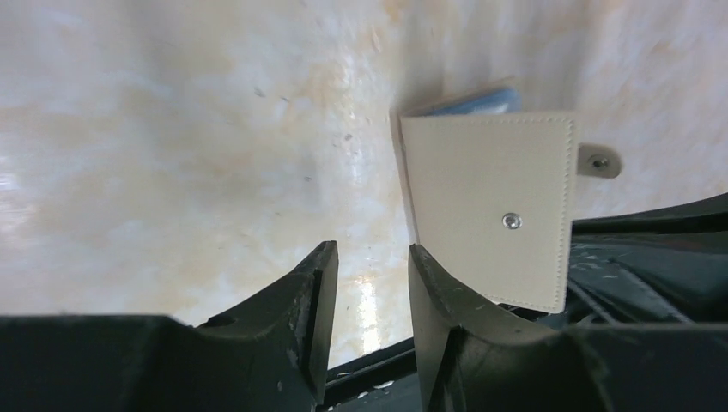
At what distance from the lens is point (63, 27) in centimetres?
12.5

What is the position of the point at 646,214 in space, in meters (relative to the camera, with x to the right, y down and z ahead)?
(0.130, 0.004, 0.173)

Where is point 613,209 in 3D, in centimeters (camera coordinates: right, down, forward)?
(19.8, 0.2, 29.9)

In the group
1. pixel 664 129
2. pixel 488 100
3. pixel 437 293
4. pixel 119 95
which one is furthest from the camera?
pixel 664 129

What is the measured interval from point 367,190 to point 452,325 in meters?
0.133

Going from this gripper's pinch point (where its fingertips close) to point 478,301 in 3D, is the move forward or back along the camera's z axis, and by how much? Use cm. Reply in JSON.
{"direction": "back", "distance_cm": 6.1}

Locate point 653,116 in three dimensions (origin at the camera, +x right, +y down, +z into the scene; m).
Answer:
(0.211, -0.067, 0.273)

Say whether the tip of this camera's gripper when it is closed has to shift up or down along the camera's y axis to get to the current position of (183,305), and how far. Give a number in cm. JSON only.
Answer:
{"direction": "down", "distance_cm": 3.0}

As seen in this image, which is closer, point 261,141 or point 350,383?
point 261,141

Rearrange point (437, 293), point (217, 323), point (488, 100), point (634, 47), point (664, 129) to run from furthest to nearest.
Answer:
point (664, 129) → point (634, 47) → point (488, 100) → point (437, 293) → point (217, 323)

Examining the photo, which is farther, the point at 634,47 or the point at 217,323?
the point at 634,47

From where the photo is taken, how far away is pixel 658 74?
256mm

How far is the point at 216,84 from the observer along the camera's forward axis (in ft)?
0.493

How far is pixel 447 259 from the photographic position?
20.4 centimetres

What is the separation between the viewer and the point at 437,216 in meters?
0.197

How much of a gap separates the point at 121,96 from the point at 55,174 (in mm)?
40

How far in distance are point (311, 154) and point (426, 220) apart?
7.3 cm

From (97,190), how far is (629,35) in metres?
0.303

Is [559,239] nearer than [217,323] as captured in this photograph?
No

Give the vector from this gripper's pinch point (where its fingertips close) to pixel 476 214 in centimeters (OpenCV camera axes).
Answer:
(5.1, -1.5, 2.9)

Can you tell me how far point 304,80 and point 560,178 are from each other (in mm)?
114

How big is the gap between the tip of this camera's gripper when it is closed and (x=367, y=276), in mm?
77

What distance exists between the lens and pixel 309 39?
157 mm

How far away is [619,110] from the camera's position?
0.835 feet

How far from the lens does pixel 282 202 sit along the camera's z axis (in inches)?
7.18

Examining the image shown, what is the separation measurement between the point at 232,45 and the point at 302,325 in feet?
0.391

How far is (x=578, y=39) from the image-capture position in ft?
0.708
